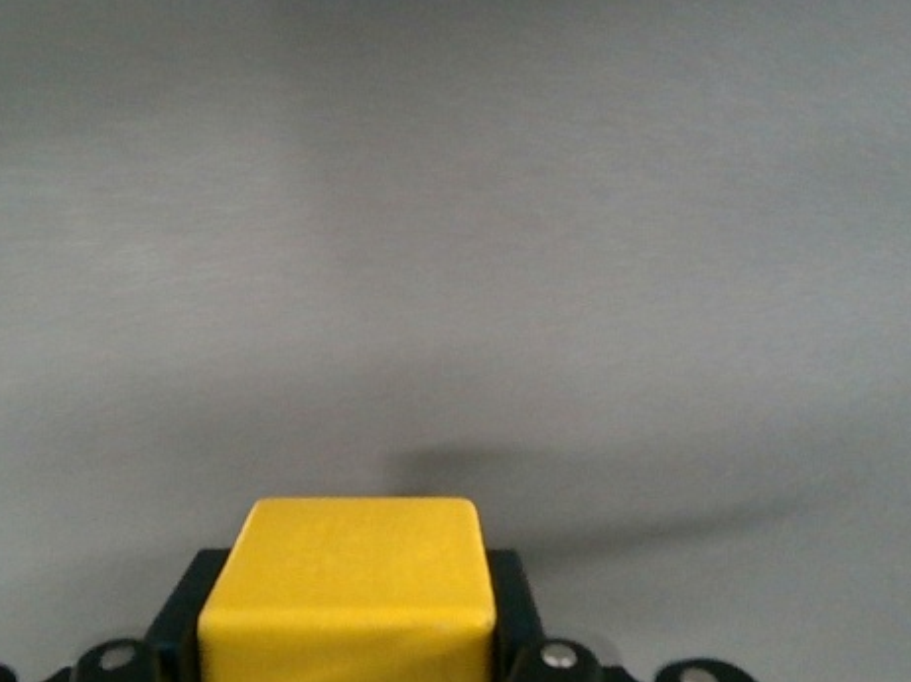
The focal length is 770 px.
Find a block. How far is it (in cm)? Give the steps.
Location: (346, 613)
Endpoints: (200, 649), (490, 649)
Apparent span = 490 - 200 = 290 px
Physical span ≈ 4.8 cm
Distance = focal length · physical span / apparent span = 770 · 4.8 / 290 = 12.7 cm
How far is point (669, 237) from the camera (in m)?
0.197
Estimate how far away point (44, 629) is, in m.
0.223
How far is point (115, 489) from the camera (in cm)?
21.6
